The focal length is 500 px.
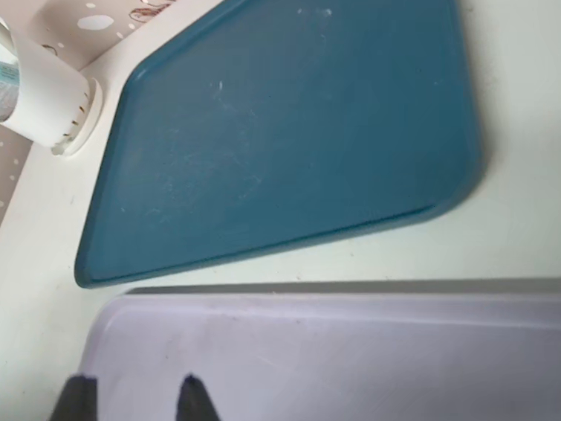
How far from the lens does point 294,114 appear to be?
14.99 inches

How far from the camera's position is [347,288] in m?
0.307

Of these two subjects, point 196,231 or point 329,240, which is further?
point 196,231

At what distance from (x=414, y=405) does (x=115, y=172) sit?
36.7 centimetres

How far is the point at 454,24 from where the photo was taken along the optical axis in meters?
0.318

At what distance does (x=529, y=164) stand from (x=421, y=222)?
0.173ft

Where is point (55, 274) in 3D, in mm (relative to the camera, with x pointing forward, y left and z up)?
(541, 251, -71)

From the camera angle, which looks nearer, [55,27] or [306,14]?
[306,14]

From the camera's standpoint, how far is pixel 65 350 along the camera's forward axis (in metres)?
0.467

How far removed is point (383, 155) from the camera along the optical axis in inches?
12.60

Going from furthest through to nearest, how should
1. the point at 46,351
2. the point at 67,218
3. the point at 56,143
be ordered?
1. the point at 56,143
2. the point at 67,218
3. the point at 46,351

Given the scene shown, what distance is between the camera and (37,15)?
677 mm

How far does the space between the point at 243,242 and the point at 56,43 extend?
55.2 centimetres

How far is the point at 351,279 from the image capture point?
1.008 ft

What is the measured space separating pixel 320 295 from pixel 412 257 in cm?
5.1

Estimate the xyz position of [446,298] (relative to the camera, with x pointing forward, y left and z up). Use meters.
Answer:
(0.271, -0.070, -0.034)

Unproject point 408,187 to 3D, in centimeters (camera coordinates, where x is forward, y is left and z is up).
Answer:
(30.2, -6.4, 1.4)

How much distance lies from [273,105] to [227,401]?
19.6 centimetres

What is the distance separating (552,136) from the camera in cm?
27.2

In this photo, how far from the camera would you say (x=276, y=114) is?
1.287 ft

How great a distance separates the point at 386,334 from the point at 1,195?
75.4 centimetres

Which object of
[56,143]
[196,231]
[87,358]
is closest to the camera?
[196,231]
